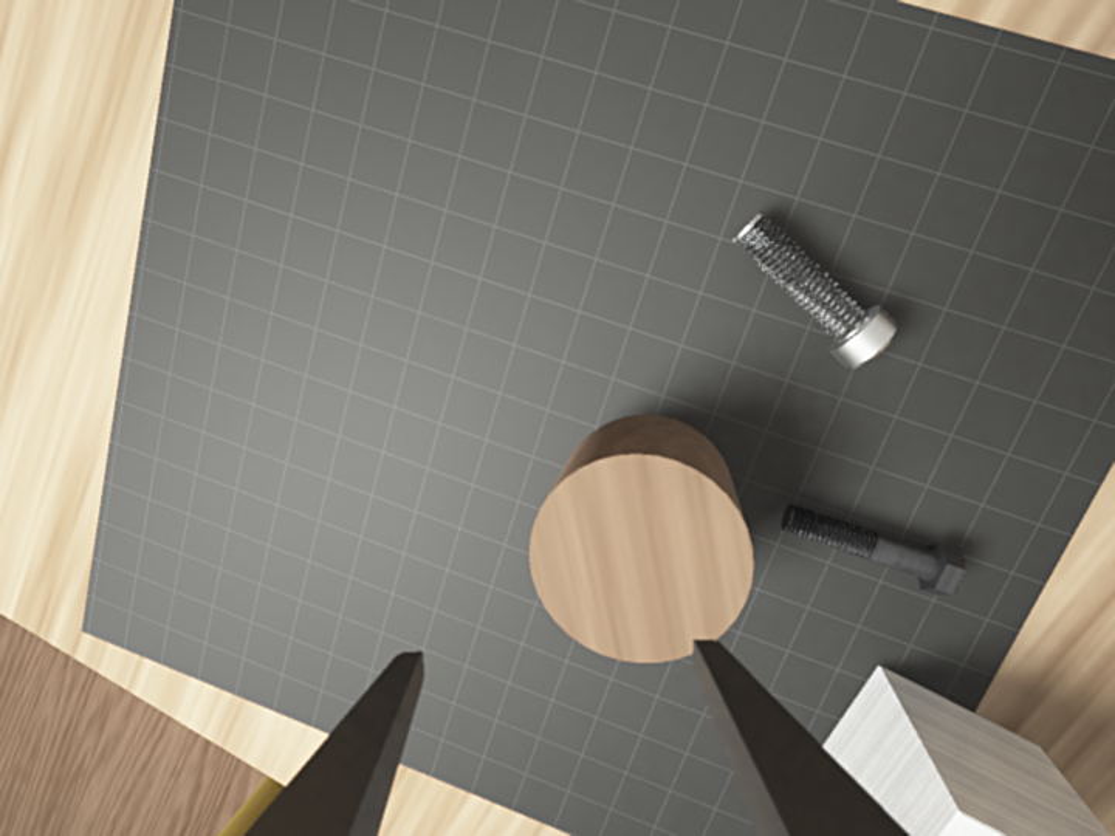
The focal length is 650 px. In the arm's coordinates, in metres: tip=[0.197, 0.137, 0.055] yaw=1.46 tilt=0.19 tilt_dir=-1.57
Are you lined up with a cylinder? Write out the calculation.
Cylinder: at (643, 542)
Where the gripper would land: (601, 514)
Error right in the image ~ 0.010 m
Error up in the image ~ -0.006 m
Image right, in the arm's axes = (cos(yaw), sin(yaw)) = (cos(1.46), sin(1.46)) = (0.111, 0.994)
Image up, in the arm's axes = (-sin(yaw), cos(yaw)) = (-0.994, 0.111)
Move = error right * image right + error up * image up = 0.010 * (0.111, 0.994) + (-0.006) * (-0.994, 0.111) = (0.007, 0.009) m
Target = tip + move = (0.197, 0.137) + (0.007, 0.009) = (0.204, 0.146) m
Length of the move = sqrt(0.007**2 + 0.009**2) = 0.011 m
Lined up (within 0.02 m)? 0.011 < 0.02, so yes
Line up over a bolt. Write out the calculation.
Bolt: at (819, 296)
Where the gripper would land: (601, 514)
Error right in the image ~ 0.051 m
Error up in the image ~ 0.045 m
Image right, in the arm's axes = (cos(yaw), sin(yaw)) = (cos(1.46), sin(1.46)) = (0.111, 0.994)
Image up, in the arm's axes = (-sin(yaw), cos(yaw)) = (-0.994, 0.111)
Move = error right * image right + error up * image up = 0.051 * (0.111, 0.994) + 0.045 * (-0.994, 0.111) = (-0.039, 0.056) m
Target = tip + move = (0.197, 0.137) + (-0.039, 0.056) = (0.158, 0.193) m
Length of the move = sqrt((-0.039)**2 + 0.056**2) = 0.068 m
Lined up to begin with (within 0.02 m)? 0.068 >= 0.02, so no
